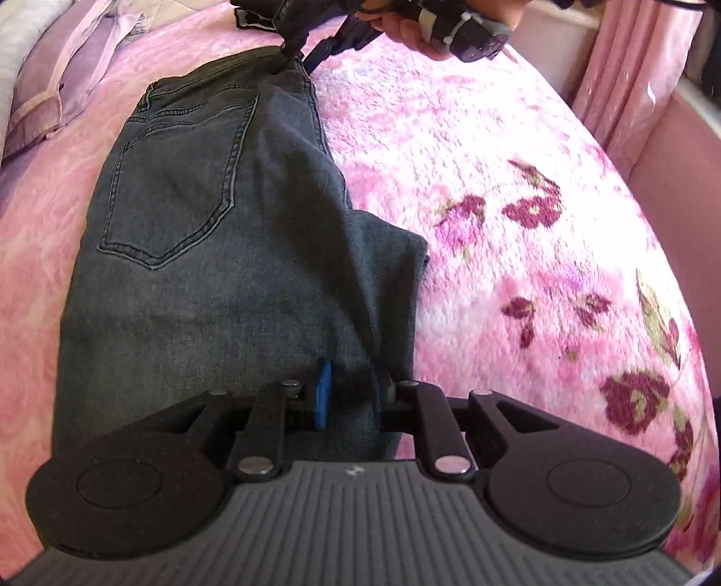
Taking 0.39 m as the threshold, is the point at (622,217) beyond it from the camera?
No
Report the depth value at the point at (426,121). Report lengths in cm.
24.2
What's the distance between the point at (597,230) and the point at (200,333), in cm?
26.1
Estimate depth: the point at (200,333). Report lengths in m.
0.164
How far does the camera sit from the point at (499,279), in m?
0.180
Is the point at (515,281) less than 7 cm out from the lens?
No
